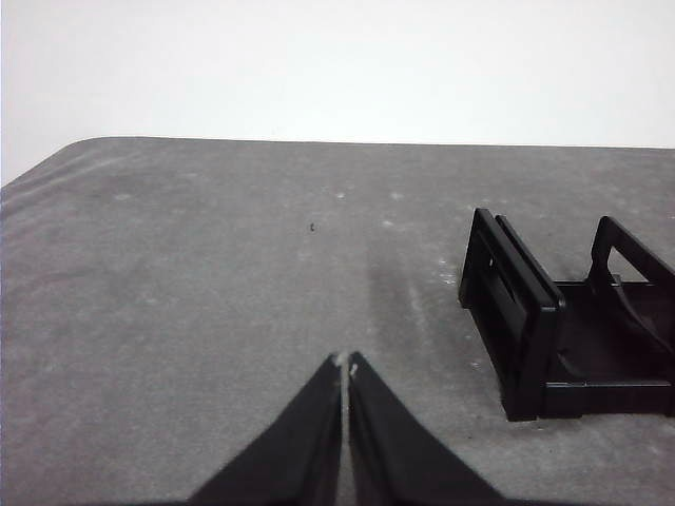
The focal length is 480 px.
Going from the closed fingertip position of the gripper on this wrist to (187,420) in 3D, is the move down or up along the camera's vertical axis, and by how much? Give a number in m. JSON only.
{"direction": "down", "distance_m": 0.063}

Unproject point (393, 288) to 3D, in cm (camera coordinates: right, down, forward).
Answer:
(3.9, 2.8, 38.6)

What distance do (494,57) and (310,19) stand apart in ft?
0.840

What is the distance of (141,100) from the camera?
0.685m

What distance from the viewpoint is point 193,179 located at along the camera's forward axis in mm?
581

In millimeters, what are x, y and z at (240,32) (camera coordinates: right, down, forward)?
(-140, -297, 644)

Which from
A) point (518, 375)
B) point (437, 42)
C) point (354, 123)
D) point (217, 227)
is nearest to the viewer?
point (518, 375)

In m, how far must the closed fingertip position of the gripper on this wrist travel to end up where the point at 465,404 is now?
0.183

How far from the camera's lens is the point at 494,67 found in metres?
0.672

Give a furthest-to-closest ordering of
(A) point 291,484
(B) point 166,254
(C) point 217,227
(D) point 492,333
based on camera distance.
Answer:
(C) point 217,227 → (B) point 166,254 → (D) point 492,333 → (A) point 291,484

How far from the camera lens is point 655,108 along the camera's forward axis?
27.70 inches

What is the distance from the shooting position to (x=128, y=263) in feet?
1.347

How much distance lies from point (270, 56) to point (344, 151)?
0.162 meters

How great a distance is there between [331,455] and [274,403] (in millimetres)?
190

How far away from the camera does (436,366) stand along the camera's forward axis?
309mm

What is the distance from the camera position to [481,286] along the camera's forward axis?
1.108ft

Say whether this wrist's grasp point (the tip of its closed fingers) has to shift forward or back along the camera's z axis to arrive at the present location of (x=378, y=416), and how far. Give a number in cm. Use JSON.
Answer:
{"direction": "back", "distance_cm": 3.5}

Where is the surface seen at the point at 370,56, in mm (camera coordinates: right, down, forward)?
(35, -272, 661)

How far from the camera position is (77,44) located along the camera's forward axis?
648 mm

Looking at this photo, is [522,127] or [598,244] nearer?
[598,244]

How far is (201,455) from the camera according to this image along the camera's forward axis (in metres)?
0.248

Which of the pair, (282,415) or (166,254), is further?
(166,254)

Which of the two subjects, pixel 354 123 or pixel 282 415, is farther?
pixel 354 123

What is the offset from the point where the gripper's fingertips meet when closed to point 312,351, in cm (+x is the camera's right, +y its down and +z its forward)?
(-2.3, 3.6, 19.5)

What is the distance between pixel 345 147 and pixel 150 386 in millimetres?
491

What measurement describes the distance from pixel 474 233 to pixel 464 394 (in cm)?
11.5

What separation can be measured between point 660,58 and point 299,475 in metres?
0.807
